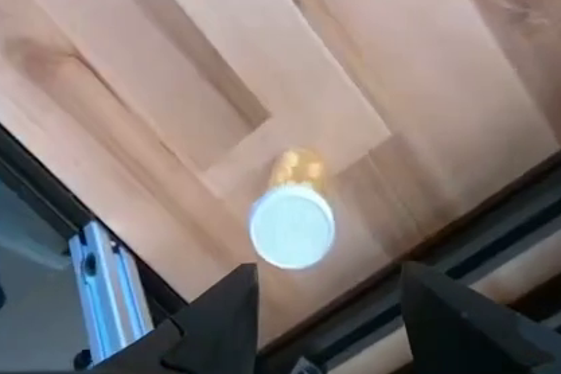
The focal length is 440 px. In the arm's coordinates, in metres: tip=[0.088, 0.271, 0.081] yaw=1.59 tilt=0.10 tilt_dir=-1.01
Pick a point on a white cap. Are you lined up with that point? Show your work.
White cap: pixel (291, 225)
Spot straight below the gripper: (337, 167)
Gap right in the picture: about -0.015 m
Gap up in the picture: about -0.001 m
Picture right, in the arm's axes = (cos(yaw), sin(yaw)) = (cos(1.59), sin(1.59)) = (-0.019, 1.000)
Picture up, in the arm's axes = (-sin(yaw), cos(yaw)) = (-1.000, -0.019)
Move = gap right * picture right + gap up * picture up = -0.015 * (-0.019, 1.000) + (-0.001) * (-1.000, -0.019) = (0.001, -0.015) m
New position = tip + move = (0.088, 0.271) + (0.001, -0.015) = (0.089, 0.256) m
Length of the move = sqrt(0.001^2 + (-0.015)^2) = 0.015 m
Lined up (within 0.02 m)? 0.015 < 0.02, so yes
